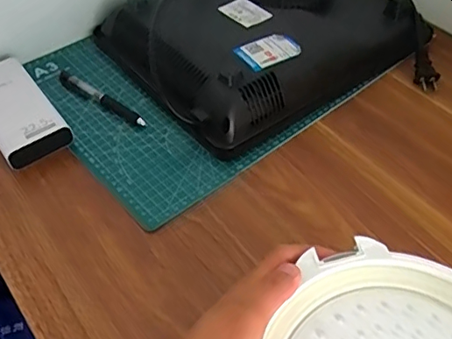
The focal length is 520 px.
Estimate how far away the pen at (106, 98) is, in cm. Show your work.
Edges: (59, 76), (146, 126)
Real span across the view ≈ 11.2 cm
Span in the image = √((146 − 59)² + (126 − 76)²) = 100 px
Depth = focal length × real span ÷ span in the image = 520 × 11.2 ÷ 100 = 58.2 cm
